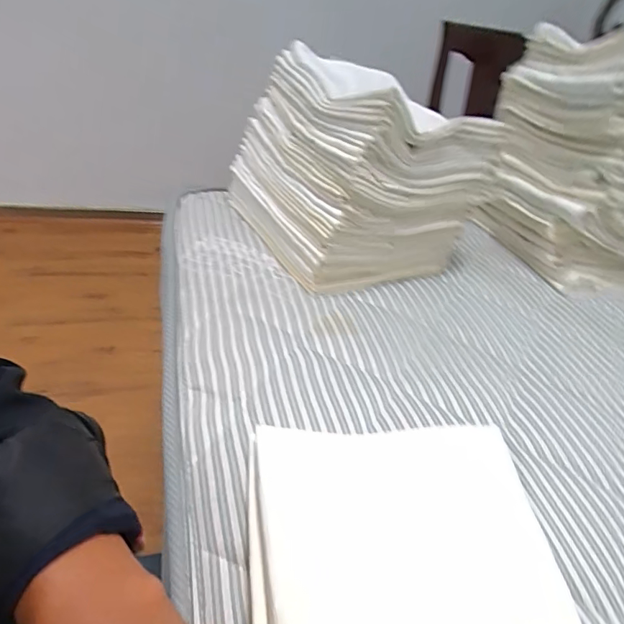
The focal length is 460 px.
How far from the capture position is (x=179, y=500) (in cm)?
33.5

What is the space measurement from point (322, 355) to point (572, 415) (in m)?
0.236

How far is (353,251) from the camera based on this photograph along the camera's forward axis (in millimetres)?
503

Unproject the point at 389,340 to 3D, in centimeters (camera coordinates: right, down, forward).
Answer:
(7.9, 2.9, 47.1)

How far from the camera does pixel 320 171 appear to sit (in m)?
0.488

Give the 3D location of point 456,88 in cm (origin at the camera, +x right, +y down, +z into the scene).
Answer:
(35.8, -55.5, 114.4)

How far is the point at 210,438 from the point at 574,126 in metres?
0.509

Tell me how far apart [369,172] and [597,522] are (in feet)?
1.136

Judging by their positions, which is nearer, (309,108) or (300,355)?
(300,355)

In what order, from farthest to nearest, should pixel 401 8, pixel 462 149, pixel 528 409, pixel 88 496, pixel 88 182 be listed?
pixel 88 182, pixel 401 8, pixel 462 149, pixel 528 409, pixel 88 496

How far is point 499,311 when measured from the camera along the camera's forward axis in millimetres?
523

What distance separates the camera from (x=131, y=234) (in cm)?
177.5

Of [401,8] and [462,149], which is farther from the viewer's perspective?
[401,8]

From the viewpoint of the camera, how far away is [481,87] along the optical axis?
1090mm

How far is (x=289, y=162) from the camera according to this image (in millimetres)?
539

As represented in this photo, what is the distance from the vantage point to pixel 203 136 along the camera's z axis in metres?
0.773

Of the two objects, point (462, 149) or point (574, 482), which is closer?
point (574, 482)

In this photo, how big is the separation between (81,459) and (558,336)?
46.8 cm

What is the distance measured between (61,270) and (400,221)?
1.482 metres

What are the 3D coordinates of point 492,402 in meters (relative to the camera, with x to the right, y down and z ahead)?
(0.167, 0.084, 0.426)

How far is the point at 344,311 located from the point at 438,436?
0.178 m

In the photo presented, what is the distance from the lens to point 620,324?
0.527 m

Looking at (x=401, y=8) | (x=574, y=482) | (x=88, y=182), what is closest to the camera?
(x=574, y=482)
